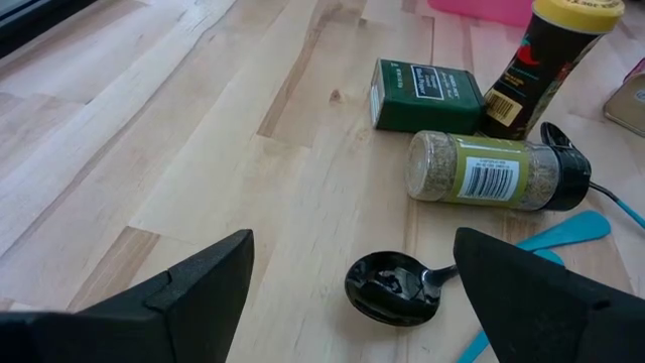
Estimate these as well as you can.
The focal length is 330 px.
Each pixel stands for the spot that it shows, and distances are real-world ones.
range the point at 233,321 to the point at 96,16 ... 37.3 cm
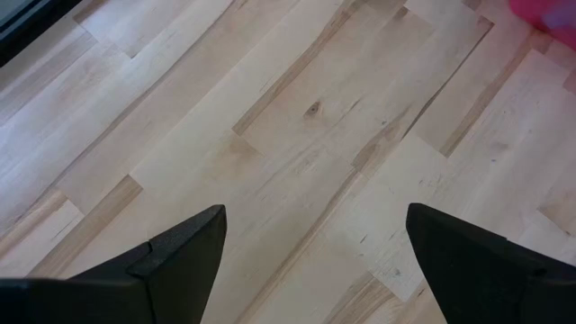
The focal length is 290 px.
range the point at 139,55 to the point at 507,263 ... 34.1 cm
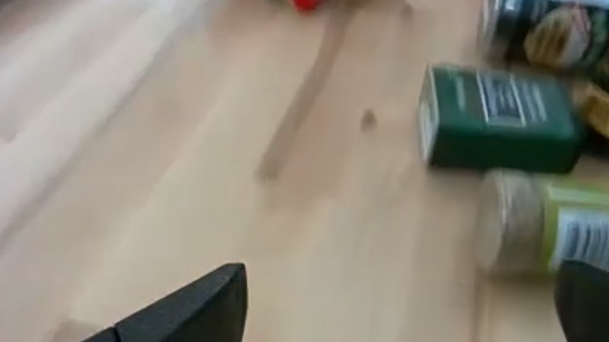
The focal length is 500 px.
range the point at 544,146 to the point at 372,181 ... 9.2 cm
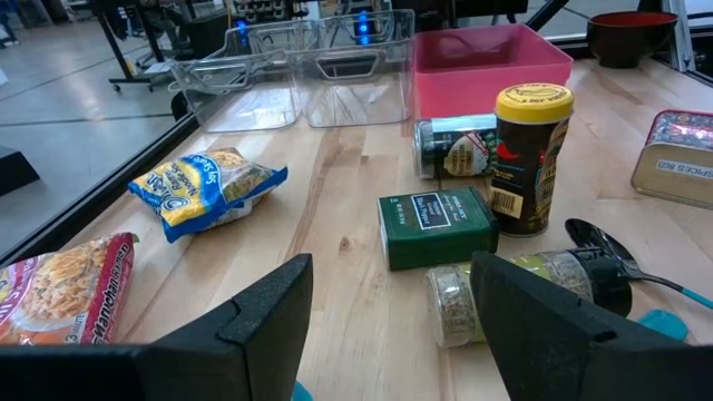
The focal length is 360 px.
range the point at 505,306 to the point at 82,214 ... 42.8 cm
